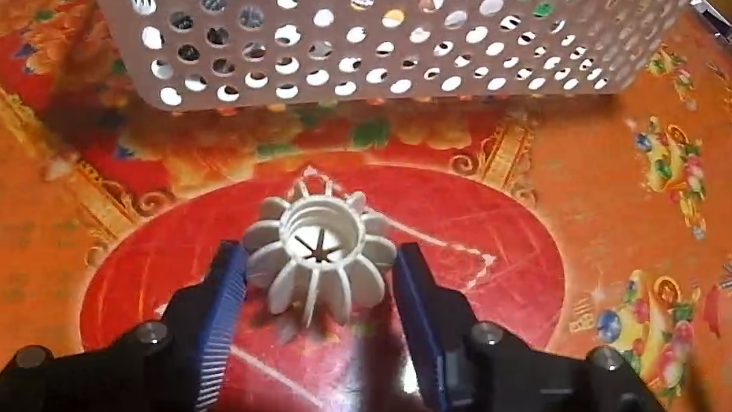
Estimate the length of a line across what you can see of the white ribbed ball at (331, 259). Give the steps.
Real size: about 4.3 cm
Opposite edges: (244, 234), (385, 275)
Size in the image = sqrt((385 - 244)^2 + (275 - 234)^2) = 147 px
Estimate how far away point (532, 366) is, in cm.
6.4
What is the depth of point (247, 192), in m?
0.158
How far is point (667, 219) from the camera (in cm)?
15.4
